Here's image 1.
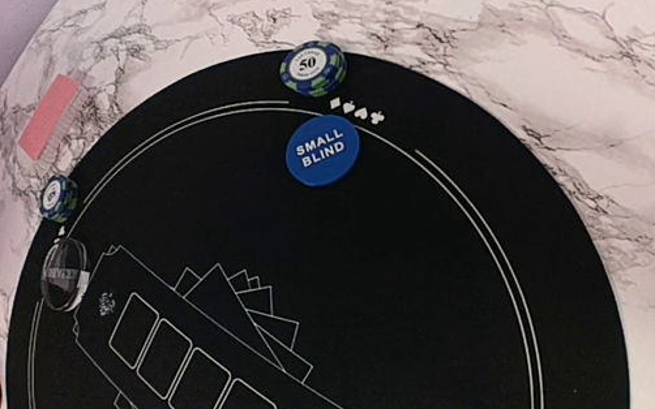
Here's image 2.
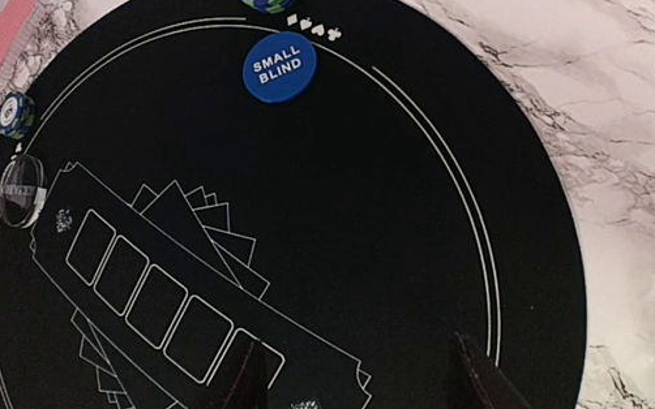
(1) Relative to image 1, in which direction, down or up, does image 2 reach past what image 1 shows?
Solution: down
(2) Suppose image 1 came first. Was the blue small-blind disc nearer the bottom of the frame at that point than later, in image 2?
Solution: yes
